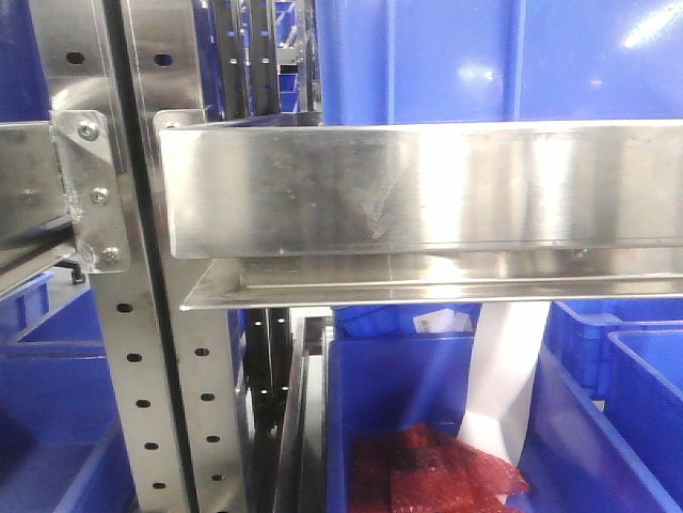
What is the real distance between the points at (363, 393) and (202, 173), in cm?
70.7
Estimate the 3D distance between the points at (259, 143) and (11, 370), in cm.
82.7
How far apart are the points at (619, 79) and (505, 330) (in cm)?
63.9
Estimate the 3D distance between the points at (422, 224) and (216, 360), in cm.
26.8
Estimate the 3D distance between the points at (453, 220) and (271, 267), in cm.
11.3
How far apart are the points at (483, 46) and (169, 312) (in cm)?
32.8
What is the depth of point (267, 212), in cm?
28.3
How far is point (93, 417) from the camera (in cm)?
90.7
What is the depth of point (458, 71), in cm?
28.3
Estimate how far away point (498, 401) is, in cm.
88.9
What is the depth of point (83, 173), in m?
0.394
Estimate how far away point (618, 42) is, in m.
0.282
